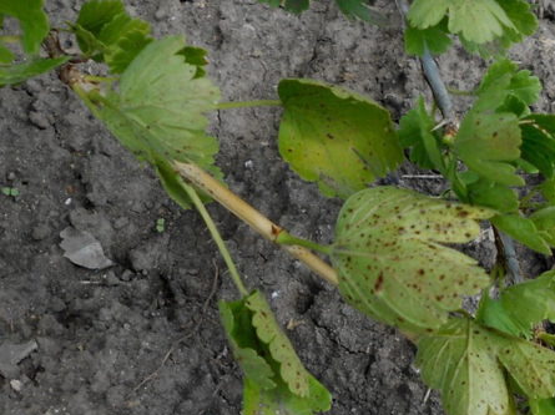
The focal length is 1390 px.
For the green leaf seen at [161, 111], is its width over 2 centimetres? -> yes
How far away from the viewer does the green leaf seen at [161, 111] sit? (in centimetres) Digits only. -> 43.0
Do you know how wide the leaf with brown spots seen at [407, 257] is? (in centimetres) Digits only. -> 4.1
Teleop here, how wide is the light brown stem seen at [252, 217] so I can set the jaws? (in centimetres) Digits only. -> 0.5
